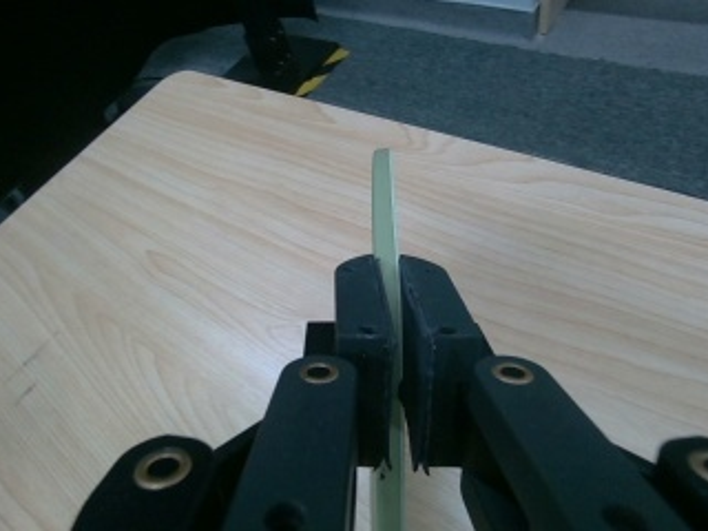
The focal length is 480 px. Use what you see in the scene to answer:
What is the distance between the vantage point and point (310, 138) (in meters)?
0.381

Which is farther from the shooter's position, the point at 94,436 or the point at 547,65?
the point at 547,65

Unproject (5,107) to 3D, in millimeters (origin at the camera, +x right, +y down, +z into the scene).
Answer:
(-718, -326, 969)

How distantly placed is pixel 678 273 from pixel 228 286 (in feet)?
0.854

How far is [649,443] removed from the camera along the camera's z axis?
0.214 m

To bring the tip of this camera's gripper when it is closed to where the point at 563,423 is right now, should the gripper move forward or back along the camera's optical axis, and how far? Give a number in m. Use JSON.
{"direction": "back", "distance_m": 0.052}

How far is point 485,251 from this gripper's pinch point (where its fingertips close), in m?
0.190

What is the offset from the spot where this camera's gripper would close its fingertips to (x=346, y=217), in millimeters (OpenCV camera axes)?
(-12, -39, 213)

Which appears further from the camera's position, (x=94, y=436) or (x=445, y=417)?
(x=94, y=436)

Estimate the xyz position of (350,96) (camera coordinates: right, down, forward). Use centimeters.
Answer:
(-1.0, -48.5, 137.6)

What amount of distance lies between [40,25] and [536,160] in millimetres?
1086

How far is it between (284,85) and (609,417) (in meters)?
1.421

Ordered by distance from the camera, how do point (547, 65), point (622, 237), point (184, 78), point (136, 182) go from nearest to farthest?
point (622, 237) < point (136, 182) < point (184, 78) < point (547, 65)

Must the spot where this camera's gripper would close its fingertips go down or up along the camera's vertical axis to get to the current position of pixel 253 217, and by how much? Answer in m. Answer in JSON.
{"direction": "up", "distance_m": 0.041}

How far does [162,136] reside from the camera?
0.427 metres

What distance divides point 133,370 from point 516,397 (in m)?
0.282

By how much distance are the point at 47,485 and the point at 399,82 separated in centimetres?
130.2

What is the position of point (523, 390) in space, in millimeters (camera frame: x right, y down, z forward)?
(23, 17, 67)

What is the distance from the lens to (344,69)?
4.776 feet

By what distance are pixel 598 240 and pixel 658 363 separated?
76 mm

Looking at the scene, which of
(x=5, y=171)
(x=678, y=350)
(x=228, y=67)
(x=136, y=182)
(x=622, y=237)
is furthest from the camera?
(x=228, y=67)

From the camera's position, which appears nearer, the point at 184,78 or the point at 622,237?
the point at 622,237

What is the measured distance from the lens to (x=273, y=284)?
12.14 inches

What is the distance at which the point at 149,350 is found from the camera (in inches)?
11.80

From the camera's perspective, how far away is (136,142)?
1.412 feet

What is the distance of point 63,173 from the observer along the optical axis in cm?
42.9

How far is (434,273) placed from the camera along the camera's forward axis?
10.3cm
